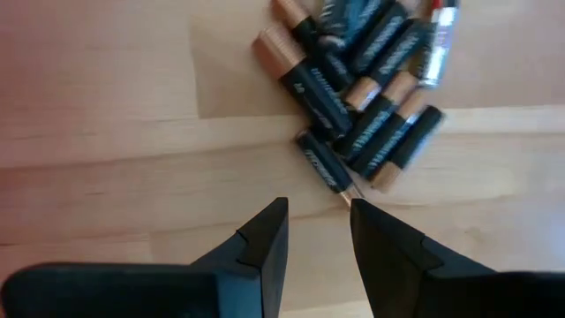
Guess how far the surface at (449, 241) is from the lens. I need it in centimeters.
Close to 14.8 cm.
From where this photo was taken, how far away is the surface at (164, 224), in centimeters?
Somewhere near 12.2 cm.
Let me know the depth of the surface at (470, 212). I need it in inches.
It's 5.8 in away.
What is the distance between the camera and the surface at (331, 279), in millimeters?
That's 140 mm.
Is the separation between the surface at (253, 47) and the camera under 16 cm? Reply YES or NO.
YES
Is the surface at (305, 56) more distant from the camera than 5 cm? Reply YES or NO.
YES
